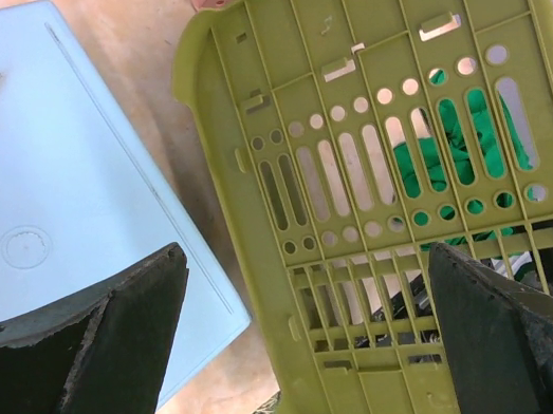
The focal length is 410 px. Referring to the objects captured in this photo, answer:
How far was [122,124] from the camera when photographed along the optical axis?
0.291m

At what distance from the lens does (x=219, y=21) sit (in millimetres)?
272

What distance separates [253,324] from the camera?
414 millimetres

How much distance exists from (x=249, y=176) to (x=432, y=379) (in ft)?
0.577

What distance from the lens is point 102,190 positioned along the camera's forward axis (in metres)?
0.277

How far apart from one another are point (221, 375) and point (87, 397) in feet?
1.068

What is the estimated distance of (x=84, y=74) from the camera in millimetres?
280

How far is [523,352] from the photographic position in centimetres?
7.9

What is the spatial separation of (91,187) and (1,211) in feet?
0.163

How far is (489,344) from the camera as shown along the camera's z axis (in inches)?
3.77

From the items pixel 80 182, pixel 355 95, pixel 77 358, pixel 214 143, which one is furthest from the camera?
pixel 214 143

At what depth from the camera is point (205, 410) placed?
37.9 cm

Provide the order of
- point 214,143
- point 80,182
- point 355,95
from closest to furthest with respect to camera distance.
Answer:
1. point 355,95
2. point 80,182
3. point 214,143

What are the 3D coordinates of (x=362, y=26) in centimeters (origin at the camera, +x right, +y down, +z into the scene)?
(4.9, -10.4, 23.3)

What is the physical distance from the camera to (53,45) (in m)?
0.272

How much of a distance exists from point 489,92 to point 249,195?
0.161 meters

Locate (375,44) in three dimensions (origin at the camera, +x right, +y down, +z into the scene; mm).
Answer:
(57, -92, 230)

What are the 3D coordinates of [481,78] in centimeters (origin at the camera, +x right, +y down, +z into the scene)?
(10.7, -6.7, 20.6)

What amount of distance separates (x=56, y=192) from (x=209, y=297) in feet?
0.404

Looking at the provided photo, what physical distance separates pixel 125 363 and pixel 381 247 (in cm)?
17.7

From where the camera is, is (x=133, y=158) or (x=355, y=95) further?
(x=133, y=158)

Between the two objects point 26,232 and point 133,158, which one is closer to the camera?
point 26,232
